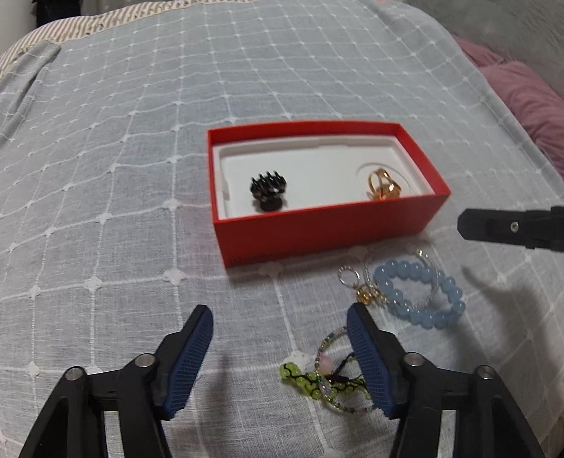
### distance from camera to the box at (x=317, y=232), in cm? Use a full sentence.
Seen from the camera, the box at (x=317, y=232) lies at a depth of 17.2 cm.

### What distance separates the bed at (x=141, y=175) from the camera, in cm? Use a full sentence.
From the lens, the bed at (x=141, y=175) is about 23.4 cm away.

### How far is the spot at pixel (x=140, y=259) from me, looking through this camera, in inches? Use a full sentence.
Relative to the camera, the spot at pixel (x=140, y=259) sits at a depth of 7.2 in.

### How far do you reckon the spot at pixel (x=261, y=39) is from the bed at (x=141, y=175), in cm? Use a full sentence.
A string stretched from the spot at pixel (x=261, y=39) to the bed at (x=141, y=175) would measure 51.5 cm.

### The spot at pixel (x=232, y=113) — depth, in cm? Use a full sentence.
In this image, the depth of the spot at pixel (x=232, y=113) is roughly 31.0 cm.

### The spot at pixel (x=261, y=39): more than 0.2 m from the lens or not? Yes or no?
yes

